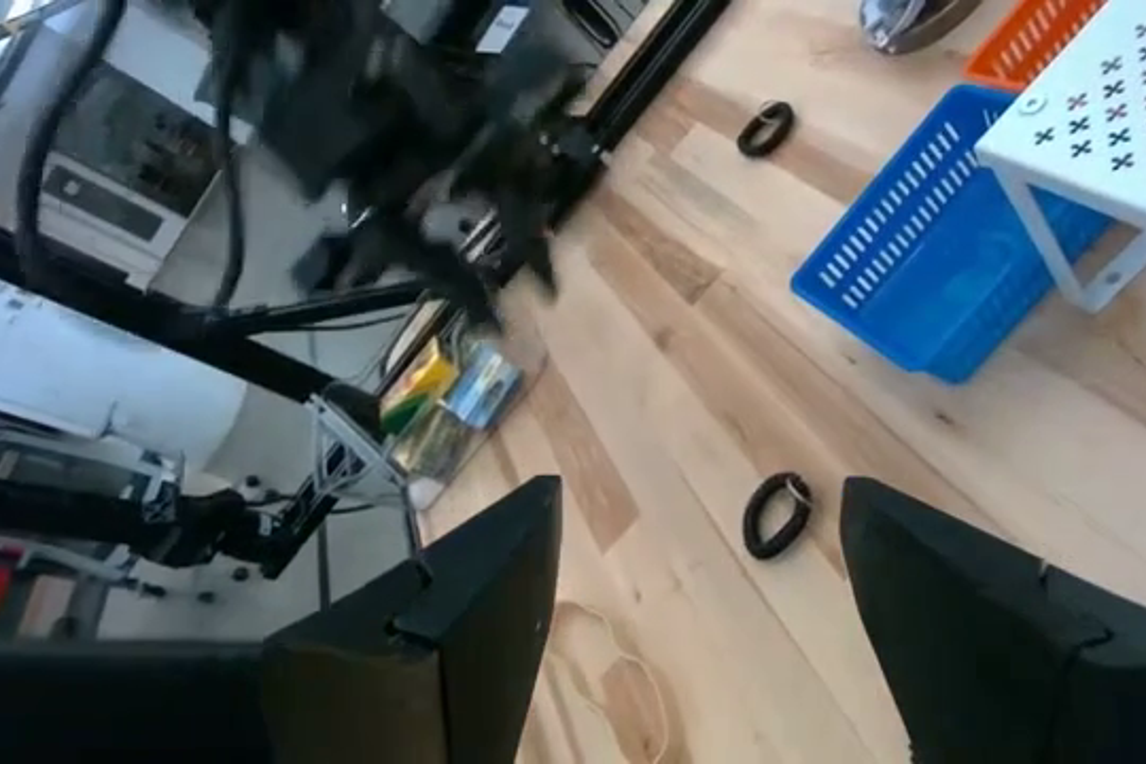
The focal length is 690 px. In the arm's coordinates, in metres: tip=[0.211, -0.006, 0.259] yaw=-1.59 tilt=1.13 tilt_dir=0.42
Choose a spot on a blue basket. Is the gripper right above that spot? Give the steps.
Blue basket: pixel (926, 276)
Where the gripper would land: (1109, 720)
Error right in the image ≈ -0.016 m
Error up in the image ≈ 0.252 m
Image right, in the arm's axes = (cos(yaw), sin(yaw)) = (cos(-1.59), sin(-1.59)) = (-0.019, -1.000)
Image up, in the arm's axes = (-sin(yaw), cos(yaw)) = (1.000, -0.019)
Move = error right * image right + error up * image up = -0.016 * (-0.019, -1.000) + 0.252 * (1.000, -0.019) = (0.252, 0.011) m
Target = tip + move = (0.211, -0.006) + (0.252, 0.011) = (0.463, 0.005) m
Distance to move = sqrt(0.252^2 + 0.011^2) = 0.252 m
Lined up (within 0.02 m)? 0.252 >= 0.02, so no
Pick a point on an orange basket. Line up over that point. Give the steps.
Orange basket: pixel (998, 62)
Where the gripper would land: (1109, 720)
Error right in the image ≈ 0.068 m, after correcting for the viewing angle (in raw pixels, the point is left of the landing spot)
Error up in the image ≈ 0.339 m
Image right, in the arm's axes = (cos(yaw), sin(yaw)) = (cos(-1.59), sin(-1.59)) = (-0.019, -1.000)
Image up, in the arm's axes = (-sin(yaw), cos(yaw)) = (1.000, -0.019)
Move = error right * image right + error up * image up = 0.068 * (-0.019, -1.000) + 0.339 * (1.000, -0.019) = (0.338, -0.074) m
Target = tip + move = (0.211, -0.006) + (0.338, -0.074) = (0.549, -0.080) m
Distance to move = sqrt(0.338^2 + (-0.074)^2) = 0.346 m
Lined up before moving (within 0.02 m)? 0.346 >= 0.02, so no
